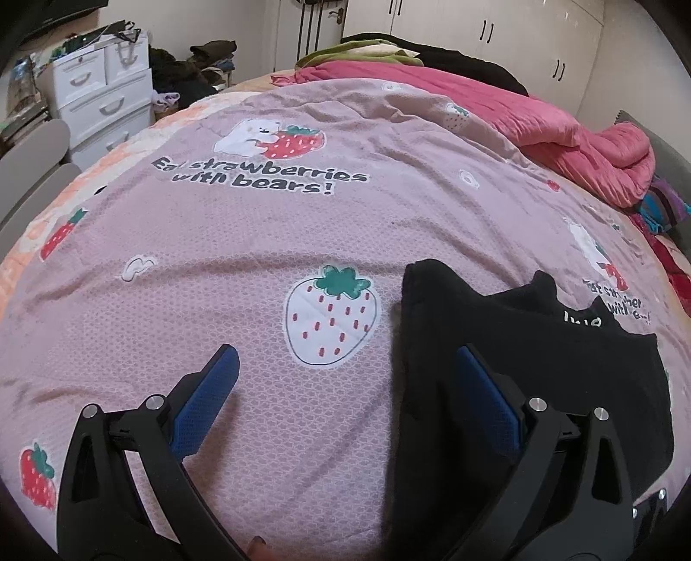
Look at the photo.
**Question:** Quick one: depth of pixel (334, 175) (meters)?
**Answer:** 0.277

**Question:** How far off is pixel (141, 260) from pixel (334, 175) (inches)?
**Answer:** 8.3

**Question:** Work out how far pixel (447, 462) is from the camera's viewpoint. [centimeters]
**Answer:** 10.0

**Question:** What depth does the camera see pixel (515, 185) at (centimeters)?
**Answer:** 36.6

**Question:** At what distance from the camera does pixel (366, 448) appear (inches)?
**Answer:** 4.6

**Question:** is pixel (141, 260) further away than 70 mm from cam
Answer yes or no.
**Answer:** Yes

